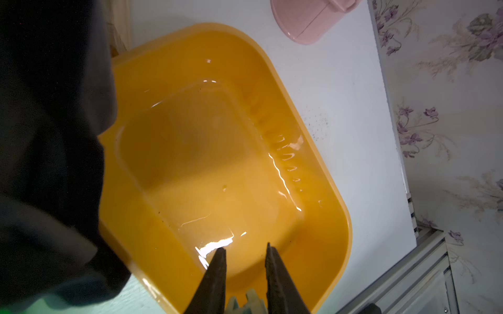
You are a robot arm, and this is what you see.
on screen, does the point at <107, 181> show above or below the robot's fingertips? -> above
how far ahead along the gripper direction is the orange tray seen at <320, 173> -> 83 mm
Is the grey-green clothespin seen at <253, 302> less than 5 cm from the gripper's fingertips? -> yes
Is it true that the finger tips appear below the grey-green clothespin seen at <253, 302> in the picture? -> no
